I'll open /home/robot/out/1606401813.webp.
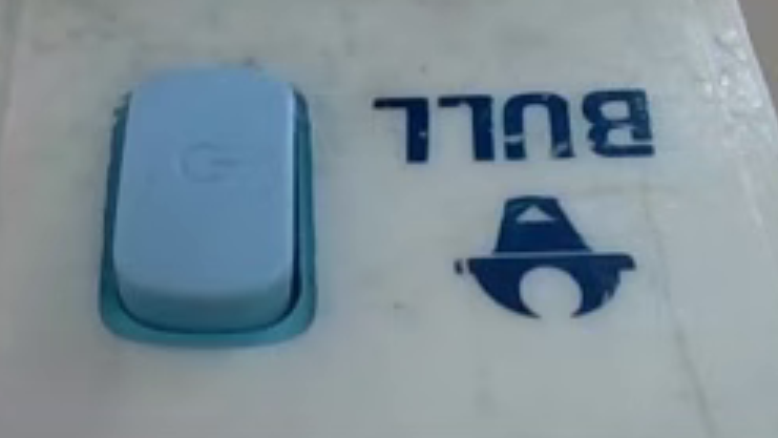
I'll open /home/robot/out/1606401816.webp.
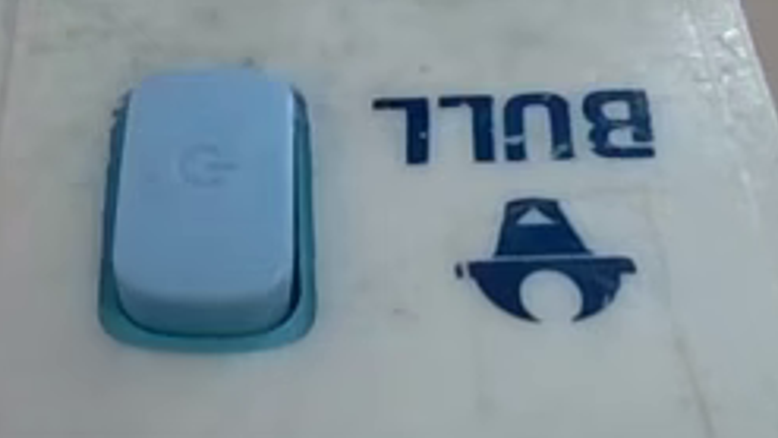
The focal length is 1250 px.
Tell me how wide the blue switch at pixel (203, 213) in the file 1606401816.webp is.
1.3 centimeters.
